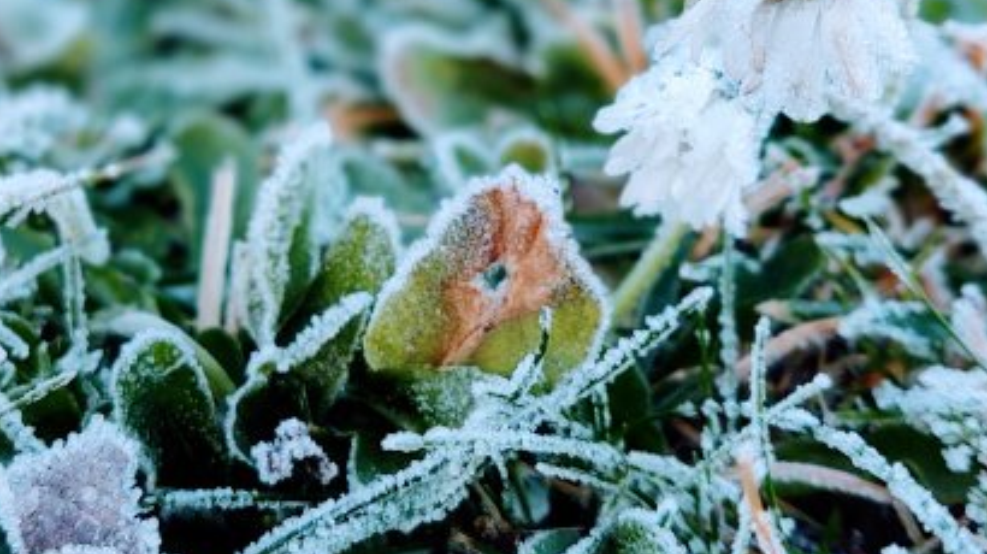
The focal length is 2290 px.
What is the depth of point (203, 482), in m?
0.15
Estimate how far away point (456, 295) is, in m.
0.15
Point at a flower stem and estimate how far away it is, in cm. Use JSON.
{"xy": [646, 270], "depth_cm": 16.1}
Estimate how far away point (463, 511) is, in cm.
15.3
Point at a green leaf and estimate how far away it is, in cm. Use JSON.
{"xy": [297, 374], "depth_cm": 15.5}
